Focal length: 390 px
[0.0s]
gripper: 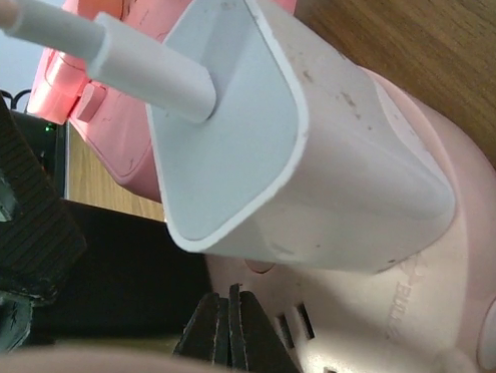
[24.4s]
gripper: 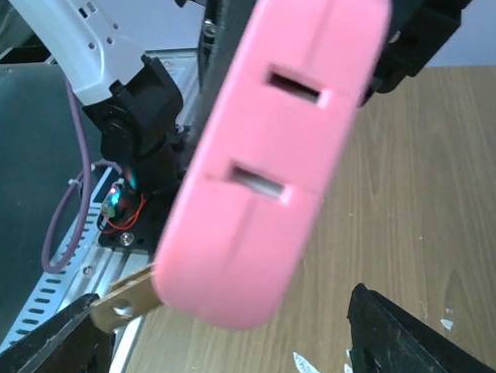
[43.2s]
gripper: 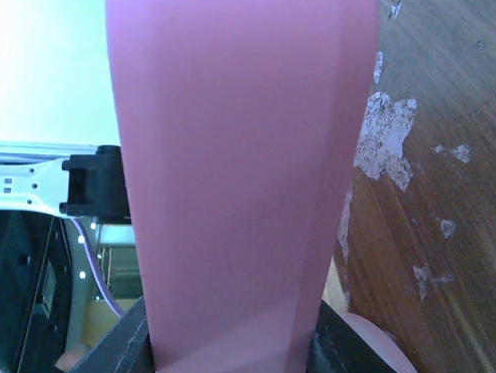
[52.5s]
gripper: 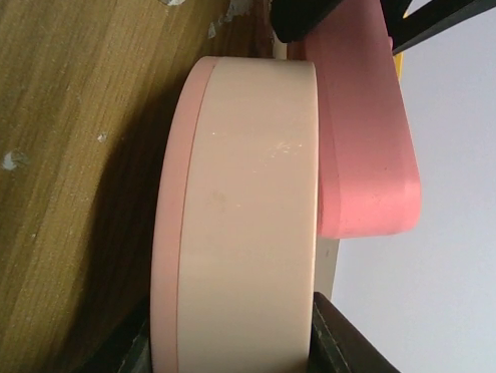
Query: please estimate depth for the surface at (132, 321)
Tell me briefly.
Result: 0.075m or so.
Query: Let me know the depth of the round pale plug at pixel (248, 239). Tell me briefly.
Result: Approximately 0.075m.
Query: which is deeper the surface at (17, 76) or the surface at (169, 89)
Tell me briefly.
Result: Probably the surface at (169, 89).
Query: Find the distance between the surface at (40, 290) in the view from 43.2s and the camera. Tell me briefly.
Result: Depth: 3.649m.
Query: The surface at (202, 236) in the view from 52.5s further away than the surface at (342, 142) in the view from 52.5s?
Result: nope
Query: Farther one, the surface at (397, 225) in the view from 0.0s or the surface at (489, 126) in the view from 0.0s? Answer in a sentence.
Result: The surface at (489, 126) in the view from 0.0s is more distant.
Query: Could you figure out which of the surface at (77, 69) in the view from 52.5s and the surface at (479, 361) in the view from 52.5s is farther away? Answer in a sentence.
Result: The surface at (479, 361) in the view from 52.5s is farther.
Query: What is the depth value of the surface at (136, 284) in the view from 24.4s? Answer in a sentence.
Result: That's 0.082m.
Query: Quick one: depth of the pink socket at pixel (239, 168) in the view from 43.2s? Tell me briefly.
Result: Depth: 0.050m.
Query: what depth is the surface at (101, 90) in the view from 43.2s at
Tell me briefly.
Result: 0.691m from the camera.
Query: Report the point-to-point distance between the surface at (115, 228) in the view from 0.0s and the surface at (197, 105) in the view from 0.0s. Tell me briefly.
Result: Close to 0.053m.
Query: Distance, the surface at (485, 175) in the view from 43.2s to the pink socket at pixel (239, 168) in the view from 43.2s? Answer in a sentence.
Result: The distance is about 0.064m.
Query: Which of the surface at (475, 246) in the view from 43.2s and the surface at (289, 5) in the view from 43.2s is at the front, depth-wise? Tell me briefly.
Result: Closer: the surface at (289, 5) in the view from 43.2s
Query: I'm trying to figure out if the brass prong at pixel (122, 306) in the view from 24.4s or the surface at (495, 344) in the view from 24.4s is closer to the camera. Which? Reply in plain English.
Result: Looks like the brass prong at pixel (122, 306) in the view from 24.4s.
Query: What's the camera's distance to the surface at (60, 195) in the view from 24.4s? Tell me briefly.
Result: Looks like 0.486m.
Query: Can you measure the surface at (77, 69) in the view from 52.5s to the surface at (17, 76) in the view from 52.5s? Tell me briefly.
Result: About 0.015m.
